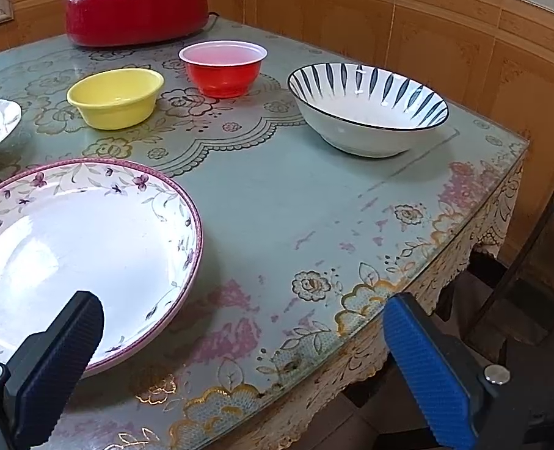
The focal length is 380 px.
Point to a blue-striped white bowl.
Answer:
(367, 115)

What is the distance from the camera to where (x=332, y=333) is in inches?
9.07

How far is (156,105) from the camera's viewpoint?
0.447 metres

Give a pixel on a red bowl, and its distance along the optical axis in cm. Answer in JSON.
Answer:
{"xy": [225, 68], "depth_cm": 42.6}

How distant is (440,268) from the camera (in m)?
0.310

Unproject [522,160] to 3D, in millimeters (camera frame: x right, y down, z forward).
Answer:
(356, -81, 452)

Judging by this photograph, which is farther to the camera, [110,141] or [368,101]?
[368,101]

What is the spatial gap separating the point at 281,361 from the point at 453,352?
0.145 meters

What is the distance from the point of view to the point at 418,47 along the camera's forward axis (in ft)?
3.799

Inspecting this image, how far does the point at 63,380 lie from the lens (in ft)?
0.258

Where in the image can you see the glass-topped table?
[312,201]

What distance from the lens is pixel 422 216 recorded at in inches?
12.65

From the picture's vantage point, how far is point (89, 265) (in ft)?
0.792

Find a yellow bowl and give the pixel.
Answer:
[116,97]

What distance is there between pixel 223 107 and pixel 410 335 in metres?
0.410

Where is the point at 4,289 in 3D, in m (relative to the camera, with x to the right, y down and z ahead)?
(-0.190, 0.051, 0.213)

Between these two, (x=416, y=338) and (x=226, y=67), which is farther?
(x=226, y=67)

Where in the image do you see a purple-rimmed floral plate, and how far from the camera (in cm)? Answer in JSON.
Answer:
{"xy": [68, 256], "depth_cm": 24.5}

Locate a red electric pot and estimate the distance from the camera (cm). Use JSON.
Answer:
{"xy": [138, 8], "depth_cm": 58.9}

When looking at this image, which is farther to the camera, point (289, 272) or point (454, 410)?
point (289, 272)

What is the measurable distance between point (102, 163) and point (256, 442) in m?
0.256

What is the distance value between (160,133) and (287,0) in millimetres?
1433

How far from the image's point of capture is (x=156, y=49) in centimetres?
63.2
